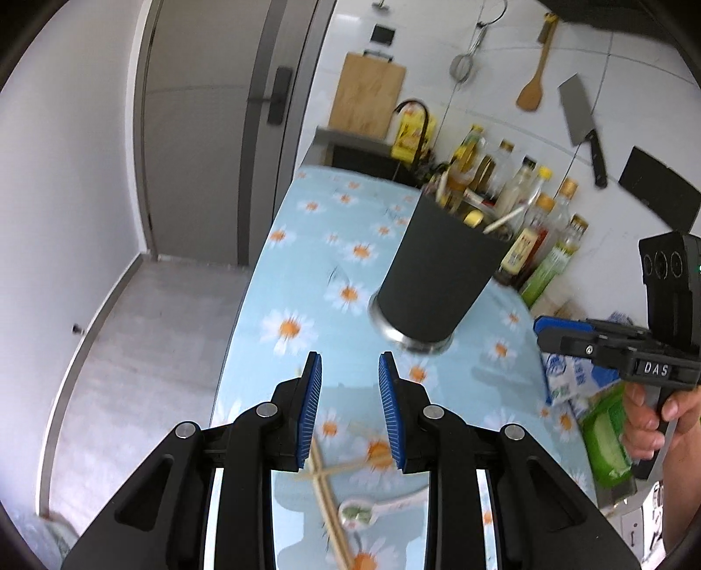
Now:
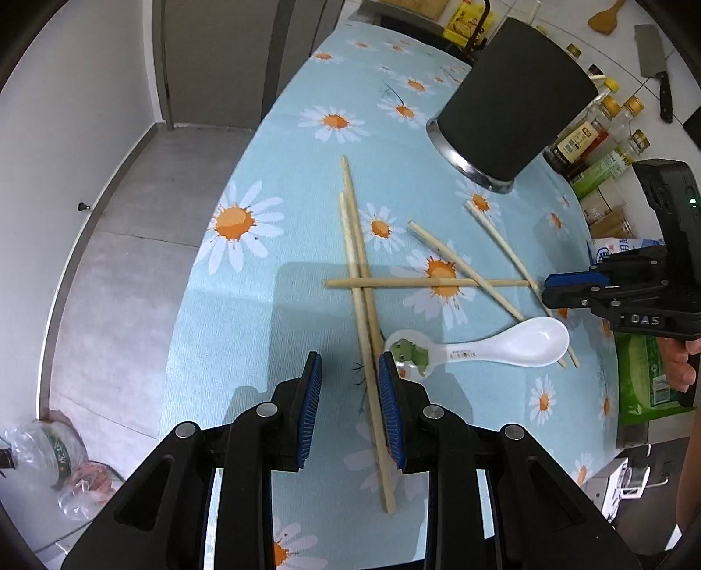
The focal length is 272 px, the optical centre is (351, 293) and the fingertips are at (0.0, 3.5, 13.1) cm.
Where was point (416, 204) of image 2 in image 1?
[358, 399]
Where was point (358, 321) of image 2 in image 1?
[318, 501]
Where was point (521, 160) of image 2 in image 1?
[457, 315]
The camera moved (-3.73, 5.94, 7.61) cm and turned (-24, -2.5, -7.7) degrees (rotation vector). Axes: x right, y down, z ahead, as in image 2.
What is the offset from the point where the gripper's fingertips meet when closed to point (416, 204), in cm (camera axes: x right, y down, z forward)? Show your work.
Same point in image 1: (358, 399)
Lens distortion: too large to triangulate
Depth by eye ≈ 18.9 cm
Right of the camera ≈ 4.8 cm
Down from the camera ≈ -6.6 cm
From the fingertips = (right, down, depth) − fingertips = (4.8, -6.6, 18.9) − (0.0, 3.5, 13.1) = (4.8, -10.1, 5.8) cm
If I closed now, would that point be between the fingertips? no
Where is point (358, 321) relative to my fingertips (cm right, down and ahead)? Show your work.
Same point in image 1: (318, 501)
Lens distortion: too large to triangulate
Depth by eye ≈ 14.2 cm
Right of the camera = (x − centre x) × depth / focal length = (358 − 351) × 14.2 / 272 = 0.4 cm
Down from the camera = (y − centre y) × depth / focal length = (321 − 293) × 14.2 / 272 = 1.5 cm
From the fingertips = (right, down, depth) − fingertips = (0.4, 1.5, 14.2) − (0.0, 3.5, 13.1) = (0.4, -2.0, 1.1) cm
If I closed now, would that point be between the fingertips? no
